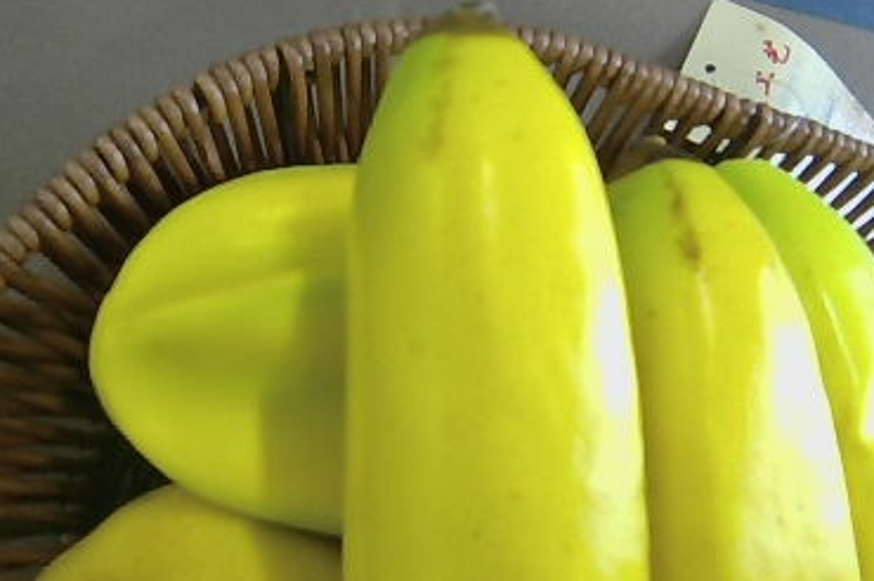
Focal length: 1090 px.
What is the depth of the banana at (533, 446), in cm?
14.7
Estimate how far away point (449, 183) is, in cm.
14.5
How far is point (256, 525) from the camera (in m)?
0.183
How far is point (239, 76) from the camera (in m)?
0.198
